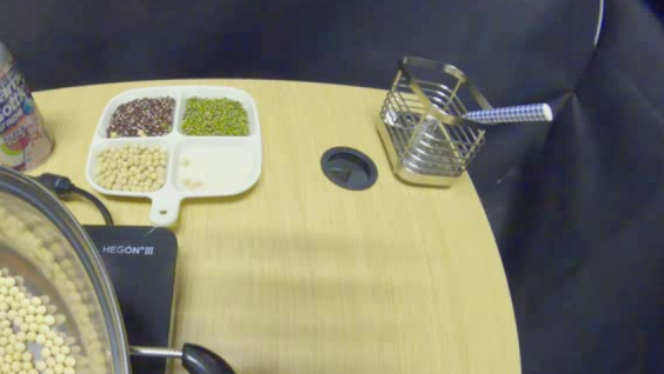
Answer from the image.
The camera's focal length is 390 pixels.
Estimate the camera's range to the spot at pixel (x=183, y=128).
The camera is 342 mm from the spot at pixel (x=183, y=128).

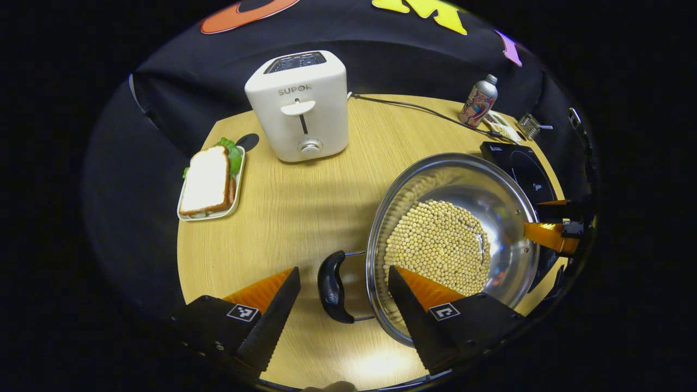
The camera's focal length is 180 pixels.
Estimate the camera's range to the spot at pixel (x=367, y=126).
The camera is 312 mm from the spot at pixel (x=367, y=126).

